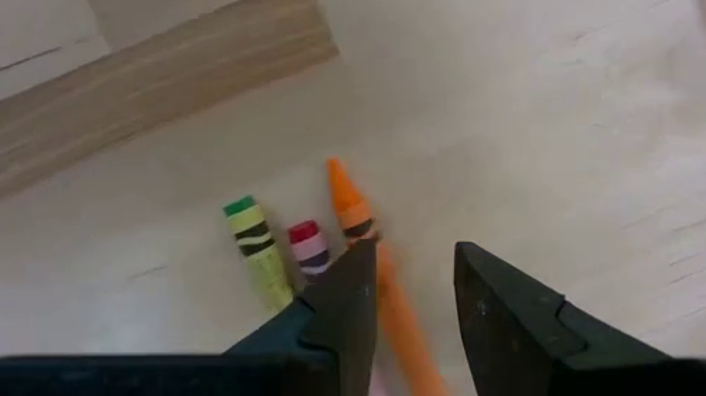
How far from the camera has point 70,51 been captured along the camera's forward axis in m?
0.12

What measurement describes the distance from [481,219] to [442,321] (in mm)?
30

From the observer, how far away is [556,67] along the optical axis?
0.12 metres

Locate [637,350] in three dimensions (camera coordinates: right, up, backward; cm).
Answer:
(3.8, -2.0, -5.9)

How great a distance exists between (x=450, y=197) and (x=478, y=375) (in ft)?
0.16

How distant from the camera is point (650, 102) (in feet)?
0.40

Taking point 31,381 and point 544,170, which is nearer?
point 31,381

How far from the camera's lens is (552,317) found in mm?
68

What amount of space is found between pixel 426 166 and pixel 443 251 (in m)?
0.02

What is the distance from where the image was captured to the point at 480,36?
4.65 inches

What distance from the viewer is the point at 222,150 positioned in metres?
0.12

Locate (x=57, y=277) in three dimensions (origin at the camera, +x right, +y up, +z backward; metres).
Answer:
(-0.077, -0.021, -0.124)

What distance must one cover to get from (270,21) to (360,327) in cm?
8.1

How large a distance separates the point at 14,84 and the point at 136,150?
0.03 meters

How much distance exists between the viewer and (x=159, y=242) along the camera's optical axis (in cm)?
12.3

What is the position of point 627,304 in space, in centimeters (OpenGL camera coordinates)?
(8.0, -3.1, -12.9)

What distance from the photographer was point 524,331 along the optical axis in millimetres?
68

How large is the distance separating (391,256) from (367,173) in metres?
0.02

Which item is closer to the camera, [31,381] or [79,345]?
[31,381]

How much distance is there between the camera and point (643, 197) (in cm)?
12.5
